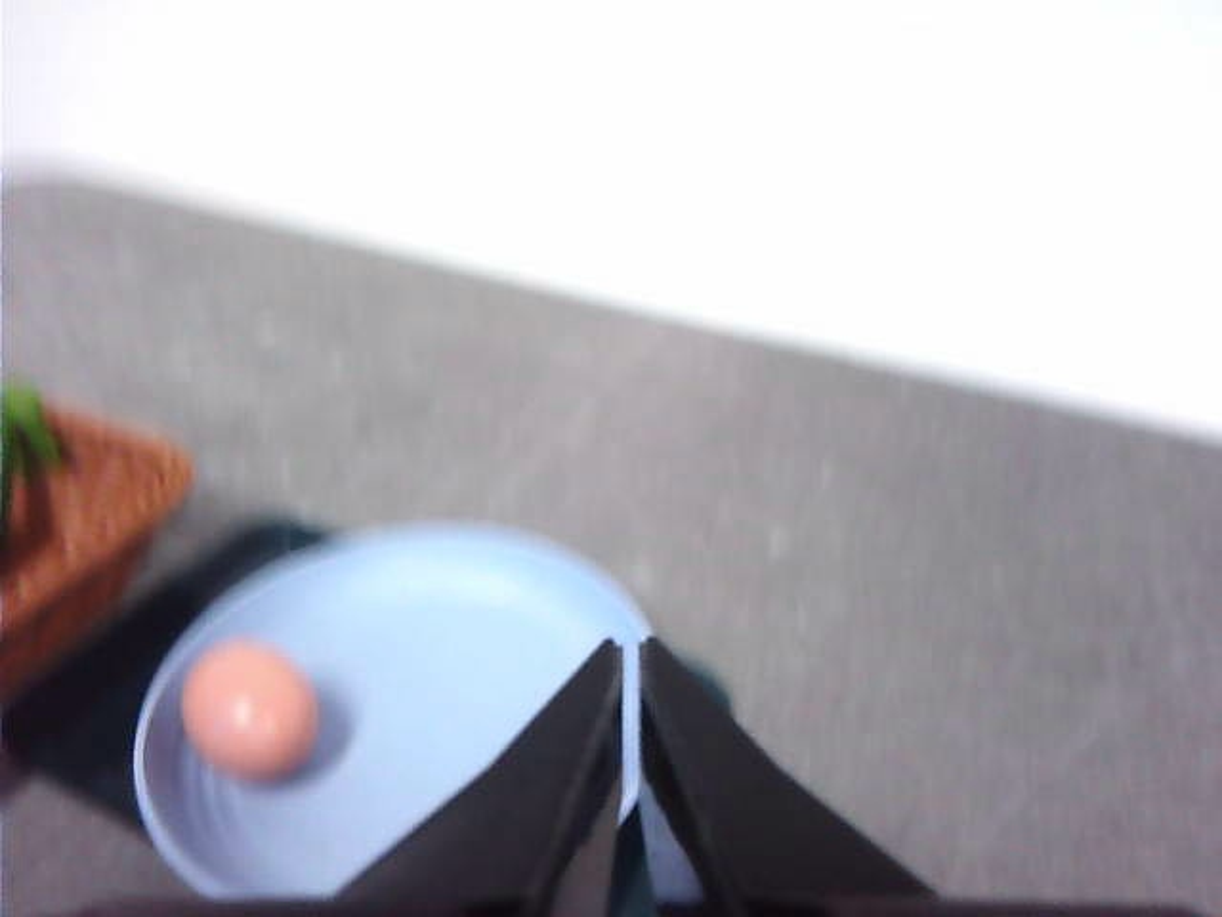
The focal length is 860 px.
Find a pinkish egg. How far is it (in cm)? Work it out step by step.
Pixel: (249, 702)
Endpoints: (250, 640), (250, 778)
Apparent size = 778 − 640 = 138 px
True size ≈ 5.0 cm
Distance = focal length × true size / apparent size = 860 × 5.0 / 138 = 31.2 cm
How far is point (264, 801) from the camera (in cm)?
32.0
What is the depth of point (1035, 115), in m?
0.607
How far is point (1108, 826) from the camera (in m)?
0.358
